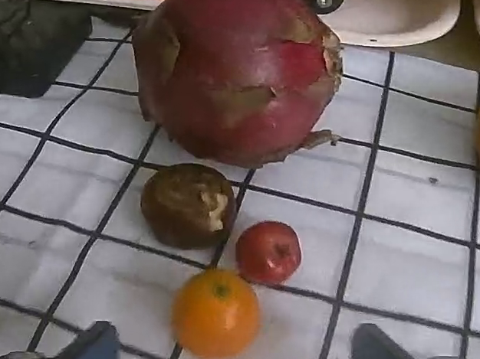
After a 180-degree roll of the camera about its lens axis, is the brown wrinkled fruit at column 188, row 207 pictured to the right or left of the small red fruit at column 268, row 252?
[A] right
[B] left
=> A
Suppose the small red fruit at column 268, row 252 is pushed on its left side, camera view. Does it slide toward the brown wrinkled fruit at column 188, row 207?
[A] yes
[B] no
=> B
If you crop this photo from the top edge downward, is the big dark red dragon fruit at column 240, row 69 the last of the two to be cut away, compared with the small orange at column 217, row 314?
[A] no
[B] yes
=> A
